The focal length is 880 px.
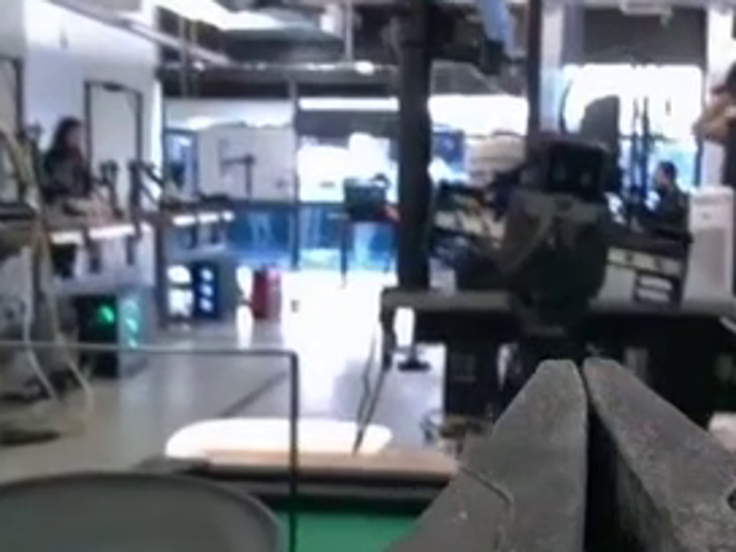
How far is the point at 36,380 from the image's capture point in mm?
4354

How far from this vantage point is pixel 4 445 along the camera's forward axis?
11.786 ft

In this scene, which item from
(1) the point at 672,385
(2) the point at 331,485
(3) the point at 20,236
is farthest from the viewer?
(3) the point at 20,236

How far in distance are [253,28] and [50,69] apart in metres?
1.186

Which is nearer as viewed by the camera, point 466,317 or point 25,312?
point 466,317

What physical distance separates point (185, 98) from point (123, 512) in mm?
5187

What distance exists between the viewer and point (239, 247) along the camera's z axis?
210.92 inches

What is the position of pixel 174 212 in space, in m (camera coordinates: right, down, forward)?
(-1.090, -0.369, 5.262)

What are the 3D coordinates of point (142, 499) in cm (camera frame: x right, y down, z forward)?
(-12.9, 13.0, 53.5)

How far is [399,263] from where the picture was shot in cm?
121.0

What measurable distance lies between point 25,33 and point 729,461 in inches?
227.18

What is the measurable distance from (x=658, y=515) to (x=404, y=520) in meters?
0.711

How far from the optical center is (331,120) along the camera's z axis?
5263 mm

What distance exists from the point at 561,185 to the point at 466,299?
457mm

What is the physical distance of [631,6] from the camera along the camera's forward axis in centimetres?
508.5

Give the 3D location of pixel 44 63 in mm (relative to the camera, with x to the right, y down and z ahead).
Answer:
(-1849, -1237, 5378)

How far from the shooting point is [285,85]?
542.9 cm

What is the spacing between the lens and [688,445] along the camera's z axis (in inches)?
3.06

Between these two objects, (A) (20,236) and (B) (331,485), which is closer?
(B) (331,485)

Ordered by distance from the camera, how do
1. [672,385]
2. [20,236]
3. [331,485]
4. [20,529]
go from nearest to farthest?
[20,529] → [331,485] → [672,385] → [20,236]

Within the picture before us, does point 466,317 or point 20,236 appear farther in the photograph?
point 20,236

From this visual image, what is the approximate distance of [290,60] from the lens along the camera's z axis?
5.478 metres

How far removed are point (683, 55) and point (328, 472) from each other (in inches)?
193.11
